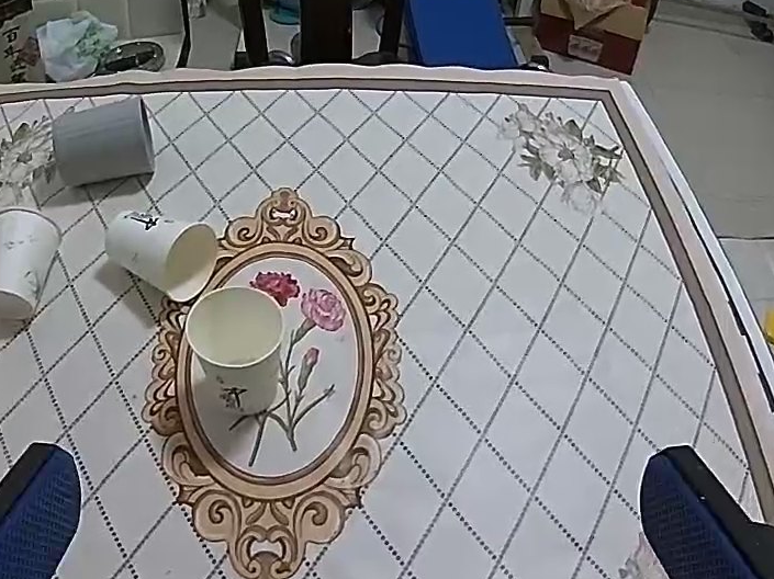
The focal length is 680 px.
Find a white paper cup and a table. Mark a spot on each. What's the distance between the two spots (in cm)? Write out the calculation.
White paper cup: pixel (157, 252), depth ≈ 56.2 cm
Table: pixel (473, 389), depth ≈ 55.1 cm
Gap across the image ≈ 29.0 cm
Depth gap = 56.2 − 55.1 = 1.1 cm
Straight-line distance = √(gap across the image² + depth gap²) = √(29.0² + 1.1²) = 29.0 cm
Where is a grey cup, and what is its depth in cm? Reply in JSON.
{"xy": [104, 142], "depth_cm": 66.0}
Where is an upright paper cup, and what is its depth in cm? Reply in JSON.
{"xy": [236, 345], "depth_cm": 48.2}
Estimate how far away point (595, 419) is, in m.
0.532
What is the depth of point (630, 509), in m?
0.477
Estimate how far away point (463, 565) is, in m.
0.449
